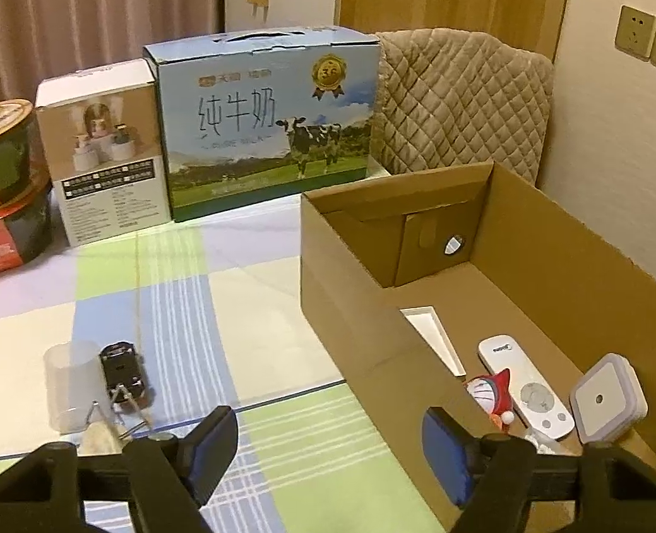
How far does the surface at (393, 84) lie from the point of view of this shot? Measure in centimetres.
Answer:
68.8 centimetres from the camera.
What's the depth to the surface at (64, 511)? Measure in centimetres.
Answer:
Depth: 6.0 centimetres.
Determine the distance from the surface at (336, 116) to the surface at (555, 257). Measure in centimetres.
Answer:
Roughly 32.0 centimetres in a straight line.
